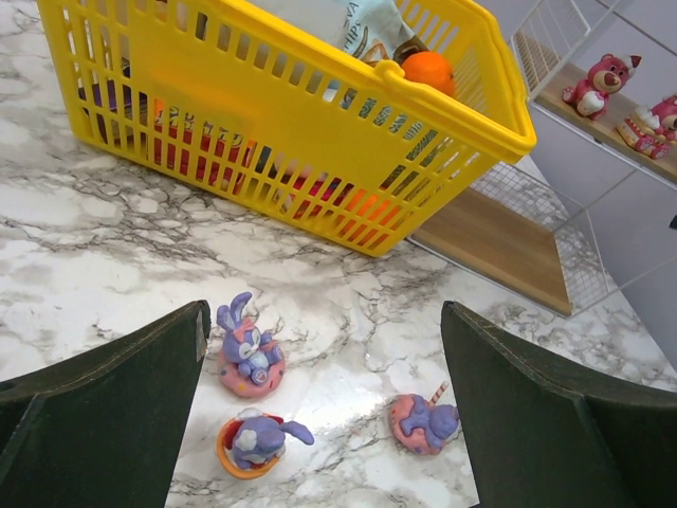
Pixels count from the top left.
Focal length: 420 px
<question>Now determine: pixel (526,358) or the bottom board at (497,243), which is farther from the camera? Reply in plain English.</question>
<answer>Looking at pixel (526,358) and the bottom board at (497,243), the one further back is the bottom board at (497,243).</answer>
<question>I wonder if pixel (207,279) is further away from the camera than pixel (223,398). Write 1 for yes and 0 for no.</question>
<answer>1</answer>
<question>Tell me the distance from the camera to pixel (135,164). Roughly is fine. Reply in plain English.</question>
<answer>The depth of pixel (135,164) is 0.47 meters.</answer>
<question>Camera distance of pixel (618,284)? Roughly is fine. Reply in plain English.</question>
<answer>The estimated depth of pixel (618,284) from the camera is 0.82 meters.</answer>
<question>what depth is pixel (129,352) at
Roughly is fine. Reply in plain English.</question>
<answer>From the lens, pixel (129,352) is about 0.10 meters away.</answer>
<question>Estimate, in the real 3D scene, the distance from pixel (223,398) to the bottom board at (497,243). Roughly is fine. Reply in plain English.</question>
<answer>The 3D distance between pixel (223,398) and the bottom board at (497,243) comes to 0.49 meters.</answer>
<question>Depth to pixel (523,312), please. Roughly is fine. Reply in plain English.</question>
<answer>The range from the camera to pixel (523,312) is 0.62 meters.</answer>
<question>Could you work out the distance between pixel (135,164) and pixel (129,352)? Roughly is fine. Reply in plain English.</question>
<answer>Measured point to point, pixel (135,164) and pixel (129,352) are 0.43 meters apart.</answer>
